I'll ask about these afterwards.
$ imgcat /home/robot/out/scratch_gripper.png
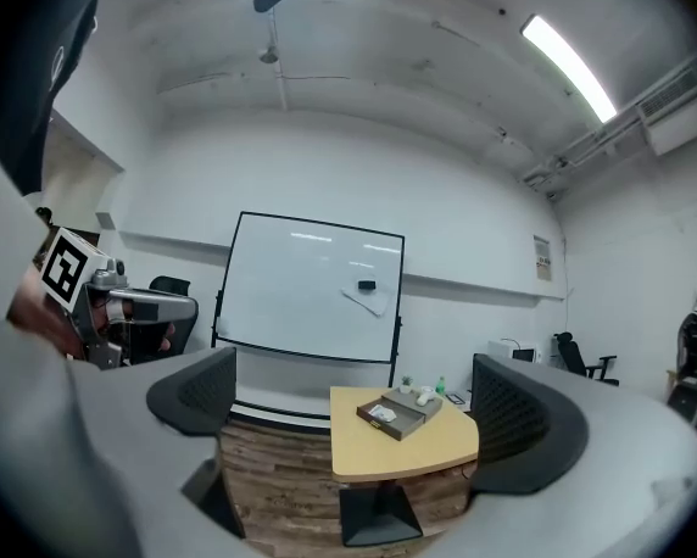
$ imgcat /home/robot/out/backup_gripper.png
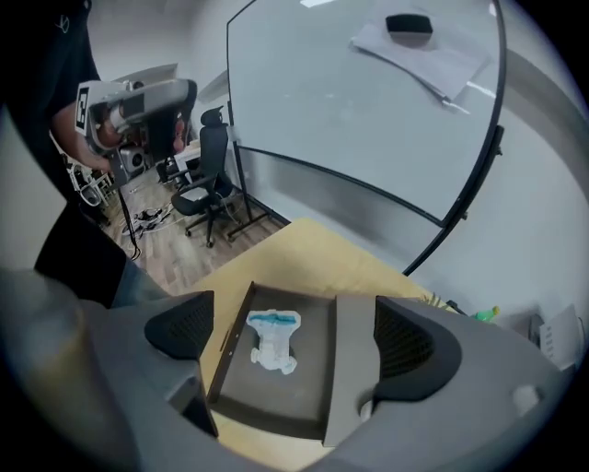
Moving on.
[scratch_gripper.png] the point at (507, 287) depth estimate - 1.61 m
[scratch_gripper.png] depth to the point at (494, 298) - 1.74 m
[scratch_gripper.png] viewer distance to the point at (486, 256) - 1.62 m
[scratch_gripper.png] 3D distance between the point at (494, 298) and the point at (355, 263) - 1.71 m
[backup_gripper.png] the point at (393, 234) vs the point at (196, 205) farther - The point at (196, 205)
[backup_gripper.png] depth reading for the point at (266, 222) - 1.71 m
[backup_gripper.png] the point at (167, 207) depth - 2.05 m
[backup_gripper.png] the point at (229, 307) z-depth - 0.26 m
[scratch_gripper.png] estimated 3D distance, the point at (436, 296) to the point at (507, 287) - 0.87 m
